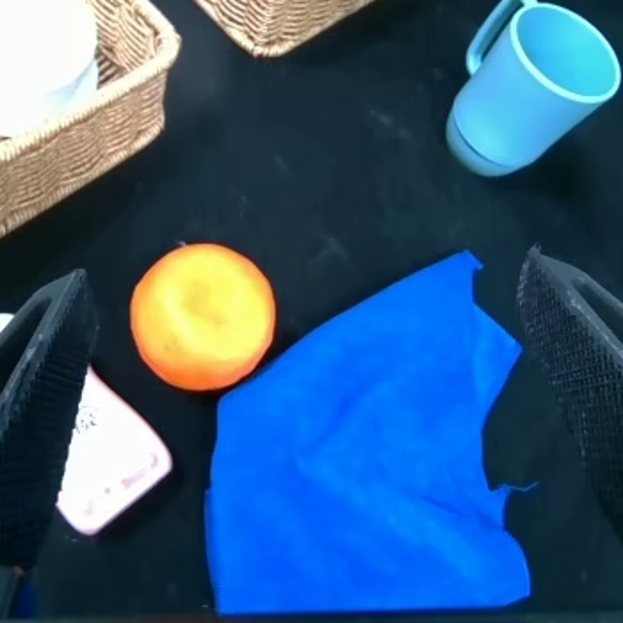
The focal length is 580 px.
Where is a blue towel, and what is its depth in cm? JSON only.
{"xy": [355, 509], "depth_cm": 27.5}
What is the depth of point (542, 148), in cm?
39.4
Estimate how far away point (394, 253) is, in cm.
37.9
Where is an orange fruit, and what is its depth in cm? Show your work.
Location: (202, 296)
Opposite edges: (152, 369), (255, 266)
Apparent size = √((255 - 152)² + (369 - 266)²) = 146 px
Actual size ≈ 7.2 cm
Distance = focal length · actual size / apparent size = 580 · 7.2 / 146 = 28.6 cm
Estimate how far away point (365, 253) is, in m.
0.373
